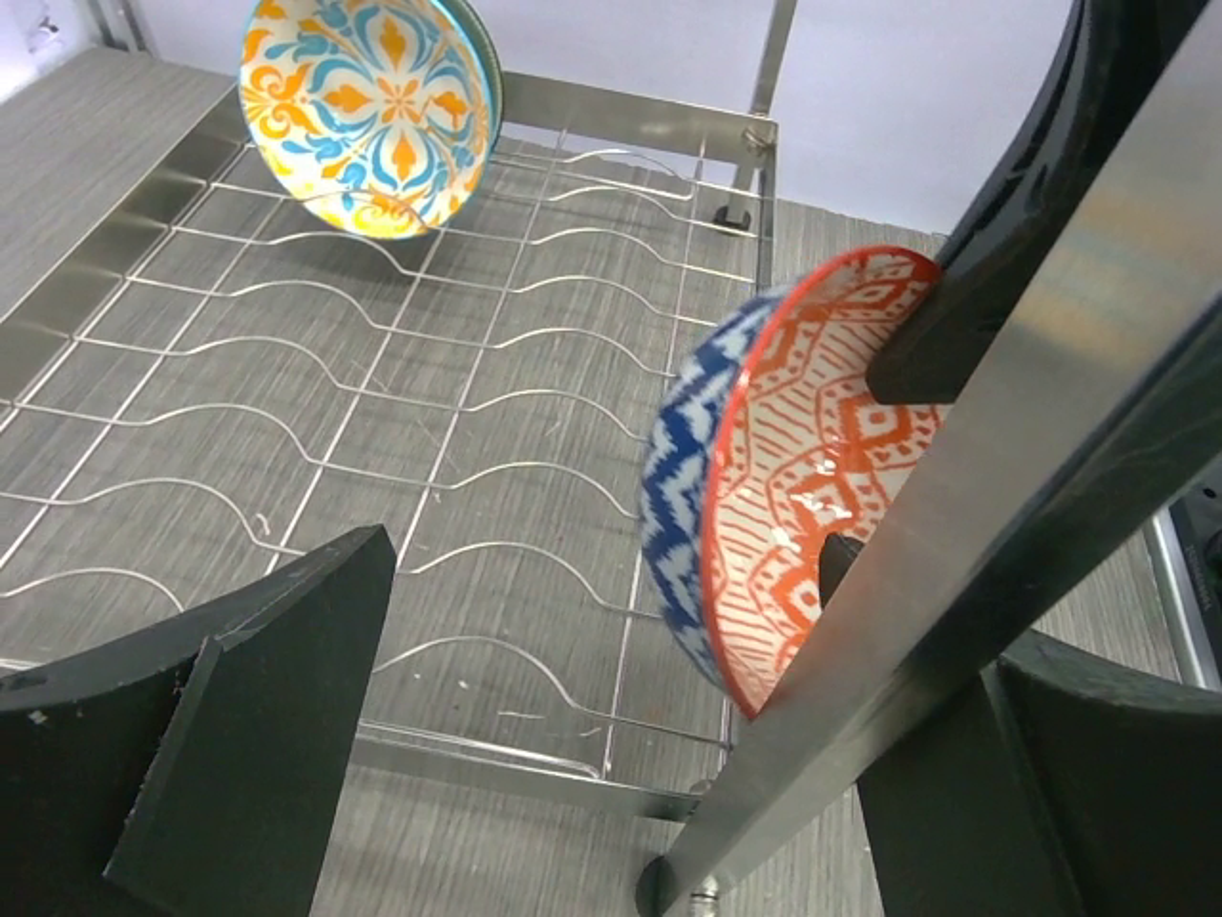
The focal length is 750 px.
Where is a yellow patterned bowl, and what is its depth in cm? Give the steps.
Location: (371, 106)
Endpoints: (247, 119), (497, 119)
Size in pixels = 497 - 247 = 250 px
Physical size ≈ 11.9 cm
Depth = focal length × physical size / size in pixels = 750 × 11.9 / 250 = 35.7 cm
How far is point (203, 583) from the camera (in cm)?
29.5
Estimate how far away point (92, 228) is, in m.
0.41
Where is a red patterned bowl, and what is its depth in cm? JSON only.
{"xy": [812, 459], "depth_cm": 21.5}
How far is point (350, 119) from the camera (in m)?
0.37
